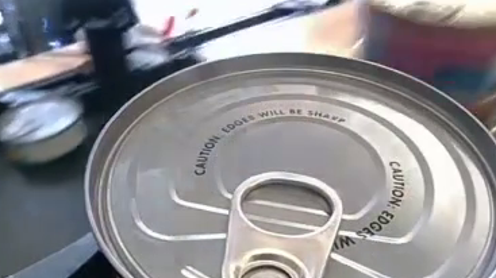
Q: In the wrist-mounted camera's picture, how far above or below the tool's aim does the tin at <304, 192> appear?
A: up by 2.0 cm
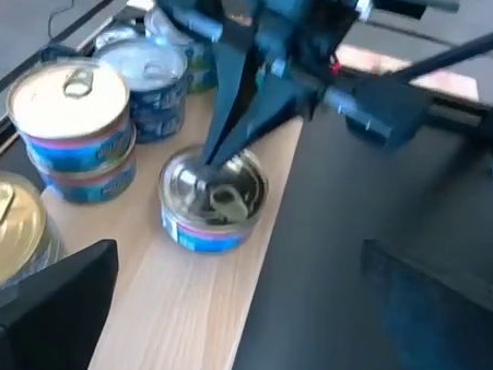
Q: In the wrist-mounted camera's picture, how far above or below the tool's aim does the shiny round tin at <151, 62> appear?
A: up by 5.5 cm
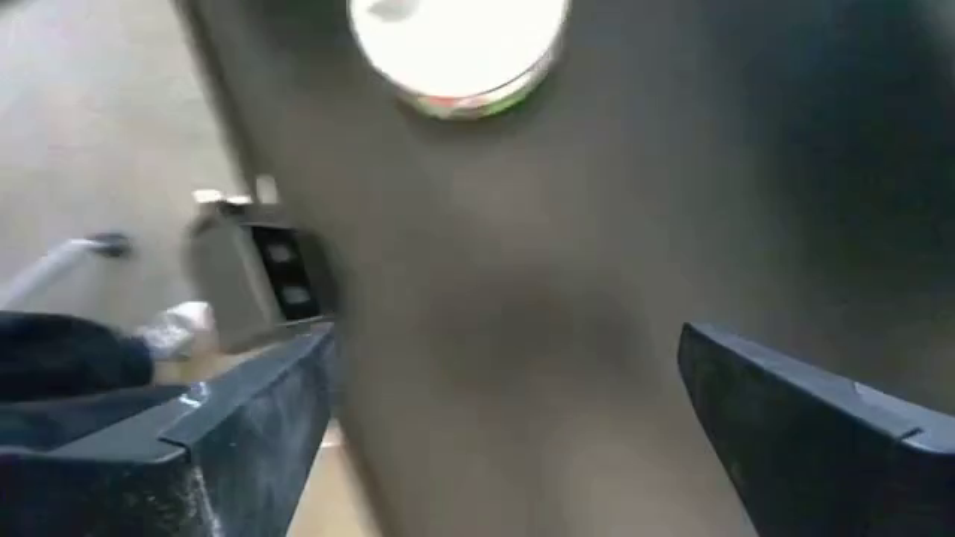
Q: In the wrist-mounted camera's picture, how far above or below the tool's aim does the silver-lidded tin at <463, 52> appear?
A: up by 7.0 cm
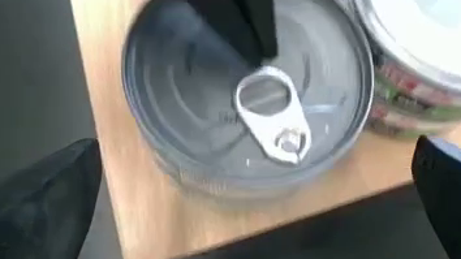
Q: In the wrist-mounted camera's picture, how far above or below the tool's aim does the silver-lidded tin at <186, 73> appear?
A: up by 1.0 cm
